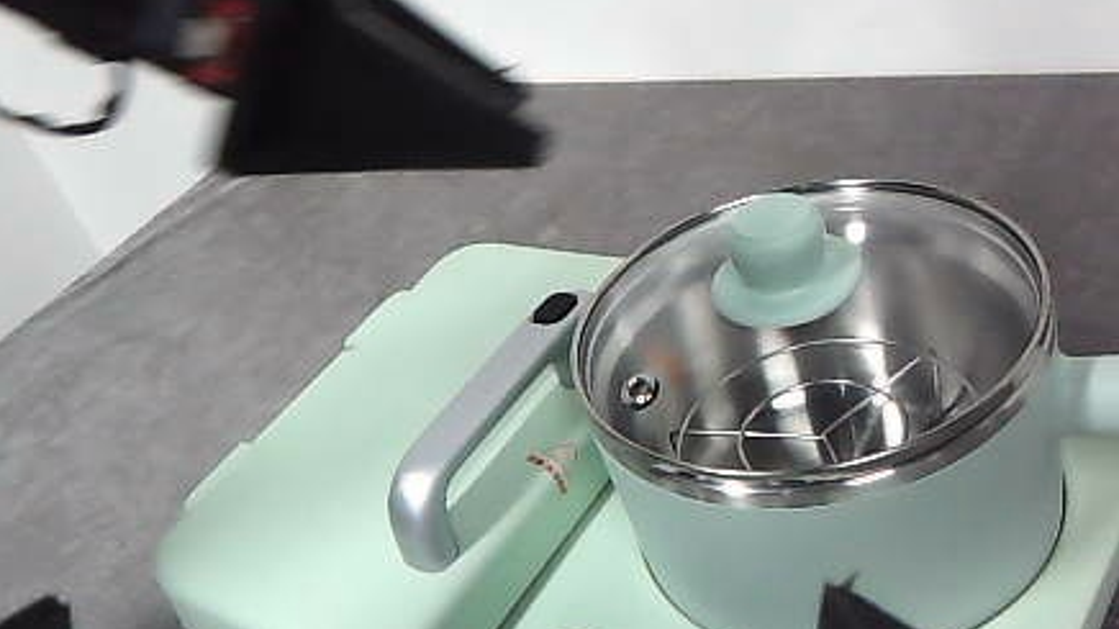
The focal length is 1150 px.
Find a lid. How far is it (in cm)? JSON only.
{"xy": [820, 342], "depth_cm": 38.1}
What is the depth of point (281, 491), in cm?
51.9
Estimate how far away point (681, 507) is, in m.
0.37
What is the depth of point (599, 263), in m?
0.57
